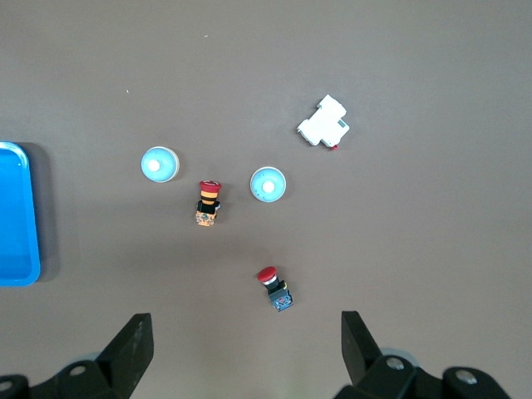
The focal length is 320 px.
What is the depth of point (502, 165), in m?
0.582
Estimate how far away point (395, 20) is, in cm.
54.3
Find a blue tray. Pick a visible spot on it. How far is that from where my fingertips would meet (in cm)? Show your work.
Where the fingertips would meet: pixel (246, 317), depth ≈ 16.4 cm
Blue tray: pixel (19, 249), depth ≈ 60.7 cm
Forward = object depth - fingertip depth = 60.7 - 16.4 = 44.3 cm
Right of the fingertips ≈ -46.2 cm
Down from the fingertips ≈ 3.4 cm
Straight-line distance = √(forward² + right² + down²) = √(44.3² + (-46.2)² + 3.4²) = 64.1 cm
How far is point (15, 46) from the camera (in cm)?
55.2
